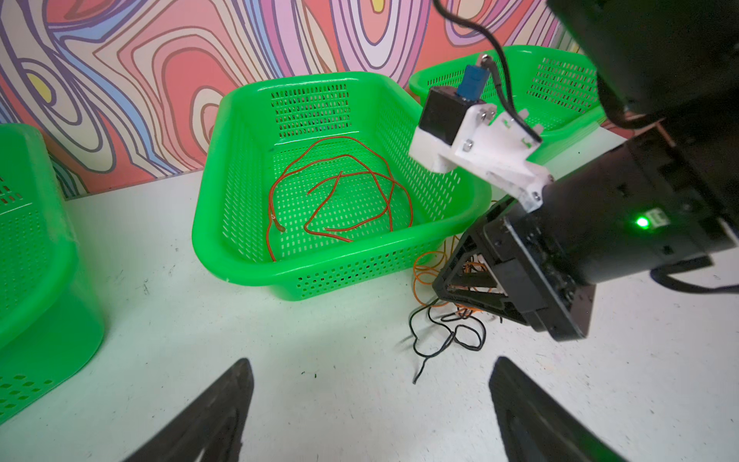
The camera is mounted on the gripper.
| the green basket near <275, 116> L/R | left |
| the green basket near <275, 116> z-depth | 17.3 inches |
